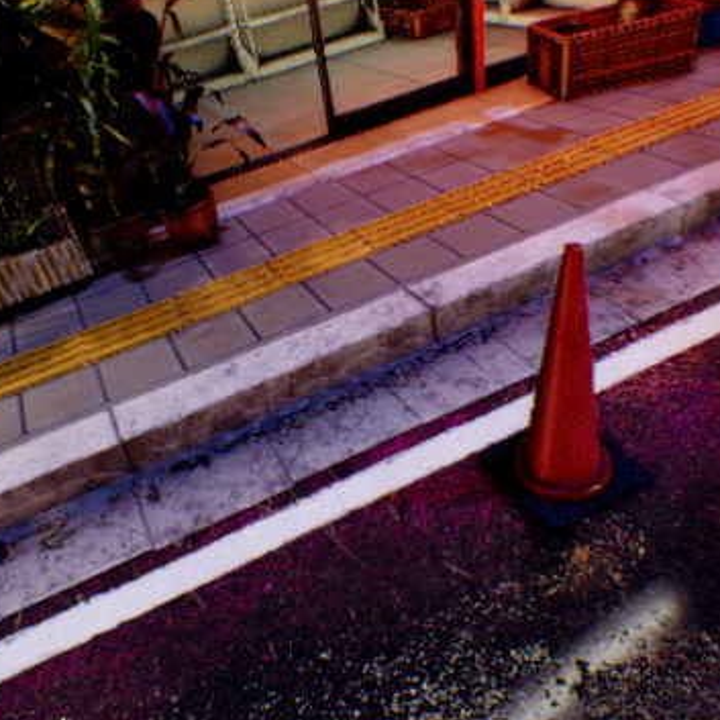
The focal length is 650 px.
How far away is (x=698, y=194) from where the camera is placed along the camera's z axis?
10.8 feet

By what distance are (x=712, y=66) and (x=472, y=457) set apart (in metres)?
3.85

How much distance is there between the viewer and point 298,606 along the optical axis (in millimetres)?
1987

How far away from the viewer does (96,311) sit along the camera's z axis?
323cm

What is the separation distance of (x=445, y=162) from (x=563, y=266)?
2484mm

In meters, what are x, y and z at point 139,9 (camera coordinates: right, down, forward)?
(-1.29, -2.03, 3.68)

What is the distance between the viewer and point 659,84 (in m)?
4.59

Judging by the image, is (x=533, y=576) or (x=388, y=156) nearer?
(x=533, y=576)

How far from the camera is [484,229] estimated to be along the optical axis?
3318mm

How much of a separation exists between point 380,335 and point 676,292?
1335 millimetres

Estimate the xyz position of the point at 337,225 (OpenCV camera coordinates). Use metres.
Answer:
(-0.14, -0.74, 3.61)

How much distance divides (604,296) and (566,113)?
194 centimetres

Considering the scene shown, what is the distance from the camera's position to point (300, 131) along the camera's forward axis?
505cm

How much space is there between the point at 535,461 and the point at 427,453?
1.35ft

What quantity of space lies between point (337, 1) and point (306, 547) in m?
6.22

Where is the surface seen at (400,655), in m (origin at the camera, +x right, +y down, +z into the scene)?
(0.11, 0.82, 1.83)

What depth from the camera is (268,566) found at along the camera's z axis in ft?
6.95

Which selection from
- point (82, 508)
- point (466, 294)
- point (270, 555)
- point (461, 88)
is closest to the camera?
point (270, 555)

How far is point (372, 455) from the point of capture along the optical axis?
2462 mm

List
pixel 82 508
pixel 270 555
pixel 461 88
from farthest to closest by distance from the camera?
pixel 461 88 > pixel 82 508 > pixel 270 555

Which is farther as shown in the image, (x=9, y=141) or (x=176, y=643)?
(x=9, y=141)

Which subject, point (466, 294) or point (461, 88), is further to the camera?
point (461, 88)

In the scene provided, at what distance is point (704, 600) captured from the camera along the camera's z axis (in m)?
1.88
